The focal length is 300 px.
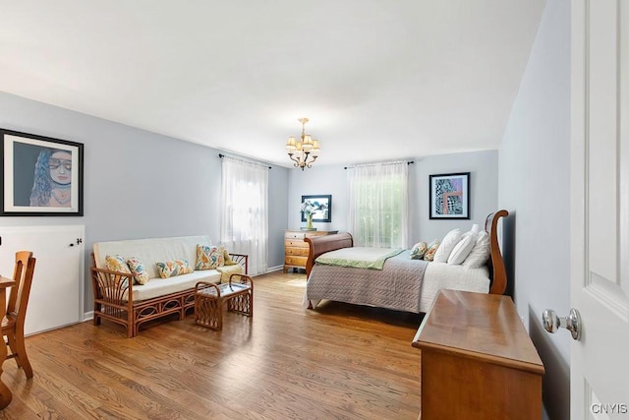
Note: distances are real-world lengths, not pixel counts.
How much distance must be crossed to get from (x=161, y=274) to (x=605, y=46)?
165 inches

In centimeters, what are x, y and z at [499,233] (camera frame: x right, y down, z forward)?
(235, 30, 386)

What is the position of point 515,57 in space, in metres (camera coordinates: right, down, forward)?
(1.47, -1.11, 2.22)

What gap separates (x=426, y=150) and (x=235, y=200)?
139 inches

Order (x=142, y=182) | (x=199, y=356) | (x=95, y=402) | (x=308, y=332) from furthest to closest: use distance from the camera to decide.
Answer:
1. (x=142, y=182)
2. (x=308, y=332)
3. (x=199, y=356)
4. (x=95, y=402)

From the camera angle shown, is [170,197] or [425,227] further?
[425,227]

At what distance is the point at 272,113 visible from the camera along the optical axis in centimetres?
345

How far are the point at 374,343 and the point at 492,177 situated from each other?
12.5 feet

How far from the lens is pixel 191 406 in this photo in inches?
76.5

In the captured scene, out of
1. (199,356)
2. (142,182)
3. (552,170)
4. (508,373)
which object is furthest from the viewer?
(142,182)

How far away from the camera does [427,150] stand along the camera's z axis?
5285 millimetres

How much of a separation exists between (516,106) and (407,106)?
994 millimetres

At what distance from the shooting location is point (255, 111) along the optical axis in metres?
3.40

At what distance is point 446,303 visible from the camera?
6.55 feet

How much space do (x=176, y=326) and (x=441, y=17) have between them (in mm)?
3695

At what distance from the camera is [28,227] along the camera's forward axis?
3.10 metres

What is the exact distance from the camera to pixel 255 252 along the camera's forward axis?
6094 millimetres

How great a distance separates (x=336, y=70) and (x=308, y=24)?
610mm

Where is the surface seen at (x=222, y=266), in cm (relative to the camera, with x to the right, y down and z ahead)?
(-137, 84, 455)

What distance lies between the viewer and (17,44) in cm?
213

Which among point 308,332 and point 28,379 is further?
point 308,332

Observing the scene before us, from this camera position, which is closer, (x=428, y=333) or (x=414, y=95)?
(x=428, y=333)

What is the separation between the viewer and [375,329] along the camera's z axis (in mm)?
3357
